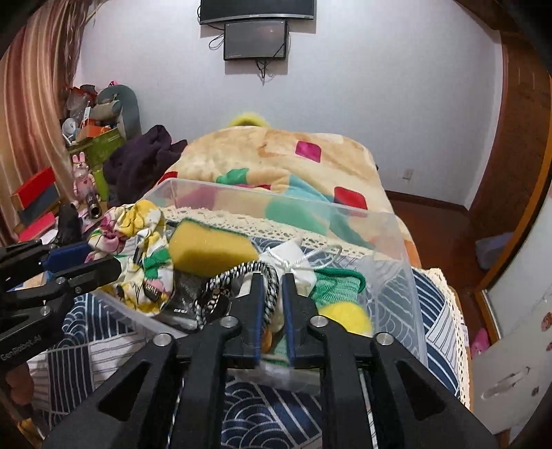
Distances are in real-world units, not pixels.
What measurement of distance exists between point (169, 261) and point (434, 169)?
6.446 feet

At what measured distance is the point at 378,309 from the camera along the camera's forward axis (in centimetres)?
15.7

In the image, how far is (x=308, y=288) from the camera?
0.514 ft

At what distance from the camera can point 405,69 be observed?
91.9cm

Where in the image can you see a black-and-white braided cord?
[242, 273]

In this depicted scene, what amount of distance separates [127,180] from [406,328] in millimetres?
786

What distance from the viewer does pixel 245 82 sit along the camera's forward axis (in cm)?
116.5

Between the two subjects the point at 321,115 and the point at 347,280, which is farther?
the point at 321,115

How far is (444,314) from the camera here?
0.16 m

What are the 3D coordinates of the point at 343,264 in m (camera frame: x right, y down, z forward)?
(0.084, 0.040, 0.235)

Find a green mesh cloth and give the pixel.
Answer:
(338, 283)

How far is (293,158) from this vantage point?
582 mm

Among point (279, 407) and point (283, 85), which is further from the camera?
point (283, 85)

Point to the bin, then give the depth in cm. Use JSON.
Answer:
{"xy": [397, 242], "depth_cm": 15.9}

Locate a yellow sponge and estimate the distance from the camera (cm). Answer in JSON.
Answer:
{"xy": [207, 249], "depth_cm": 14.4}

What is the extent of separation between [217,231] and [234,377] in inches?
4.59

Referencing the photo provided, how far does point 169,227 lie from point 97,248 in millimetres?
66

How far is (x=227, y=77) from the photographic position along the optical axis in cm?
114.5

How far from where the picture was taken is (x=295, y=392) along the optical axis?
0.13 m

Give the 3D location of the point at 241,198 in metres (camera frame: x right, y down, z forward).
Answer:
(-0.036, -0.039, 0.266)

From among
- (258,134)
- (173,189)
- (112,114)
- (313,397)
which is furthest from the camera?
(112,114)

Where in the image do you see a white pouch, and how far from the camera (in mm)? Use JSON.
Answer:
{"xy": [290, 256], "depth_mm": 179}
